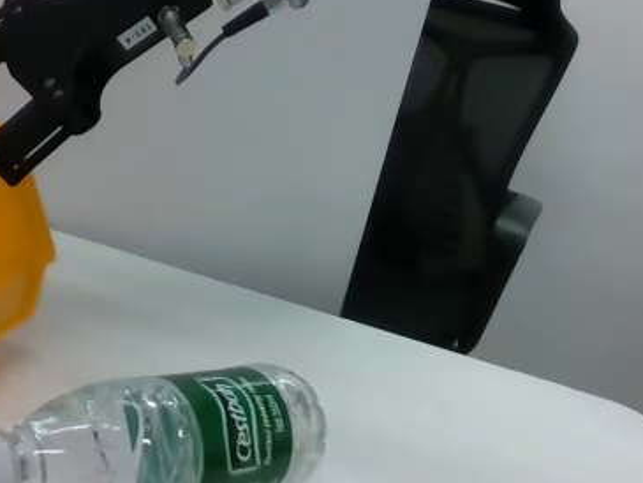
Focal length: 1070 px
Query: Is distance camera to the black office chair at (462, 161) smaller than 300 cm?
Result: yep
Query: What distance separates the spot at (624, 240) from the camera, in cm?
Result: 251 cm
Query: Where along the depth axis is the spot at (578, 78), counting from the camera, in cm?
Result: 241 cm
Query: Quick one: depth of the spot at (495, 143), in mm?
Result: 2211 mm
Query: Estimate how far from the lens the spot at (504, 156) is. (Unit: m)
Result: 2.21 m
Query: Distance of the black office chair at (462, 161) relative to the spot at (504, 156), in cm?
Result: 8 cm
